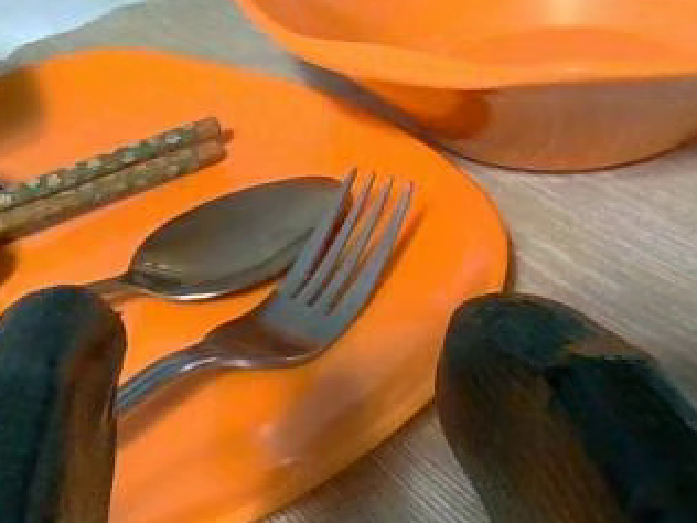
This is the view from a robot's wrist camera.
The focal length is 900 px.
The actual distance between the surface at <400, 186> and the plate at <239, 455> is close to 10 centimeters.
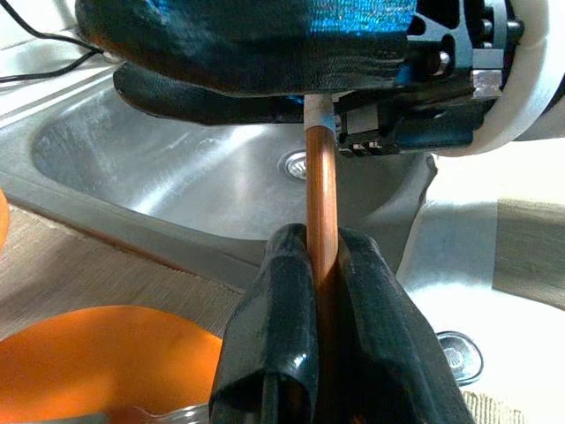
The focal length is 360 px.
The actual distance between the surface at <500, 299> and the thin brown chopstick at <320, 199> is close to 13 centimeters.
